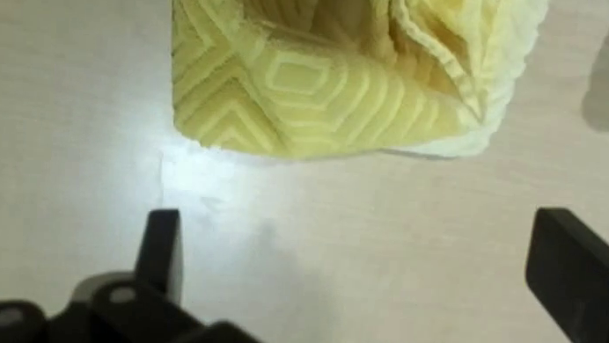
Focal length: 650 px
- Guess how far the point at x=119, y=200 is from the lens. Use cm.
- Approximately 37.9 cm.
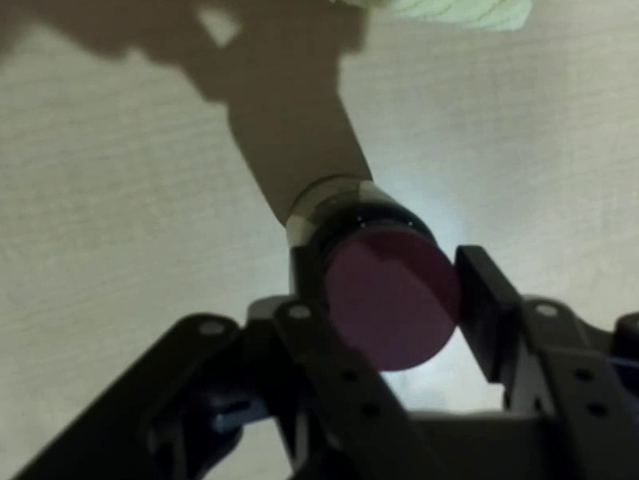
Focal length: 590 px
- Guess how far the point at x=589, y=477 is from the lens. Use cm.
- Approximately 7.6 cm.
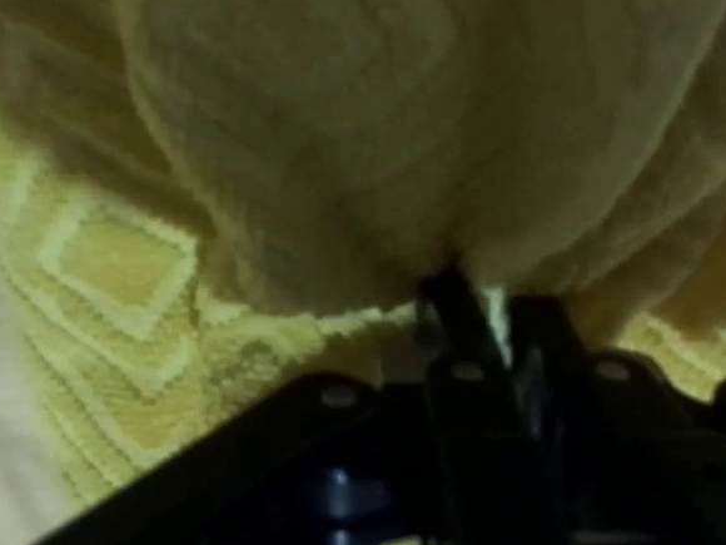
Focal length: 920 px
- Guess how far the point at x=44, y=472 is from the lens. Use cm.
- Approximately 23.2 cm.
